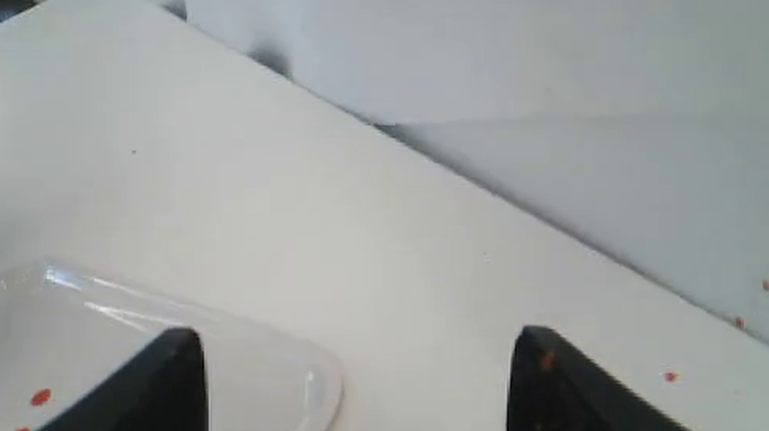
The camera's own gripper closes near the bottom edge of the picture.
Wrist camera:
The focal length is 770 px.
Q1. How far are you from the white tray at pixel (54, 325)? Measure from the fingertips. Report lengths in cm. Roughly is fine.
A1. 34 cm

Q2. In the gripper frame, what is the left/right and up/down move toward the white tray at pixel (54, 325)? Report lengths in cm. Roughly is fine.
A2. 16 cm left / 13 cm down

